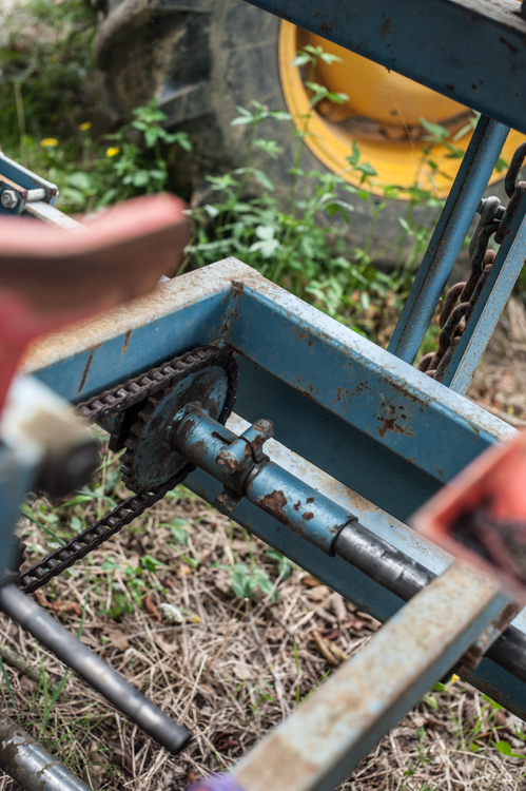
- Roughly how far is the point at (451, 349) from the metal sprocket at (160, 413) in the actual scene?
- Approx. 0.408 m.
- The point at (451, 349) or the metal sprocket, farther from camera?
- The point at (451, 349).
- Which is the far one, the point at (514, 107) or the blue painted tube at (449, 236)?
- The blue painted tube at (449, 236).
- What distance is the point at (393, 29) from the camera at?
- Approx. 0.999 m.
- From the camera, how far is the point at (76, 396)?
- Approx. 1.008 m.
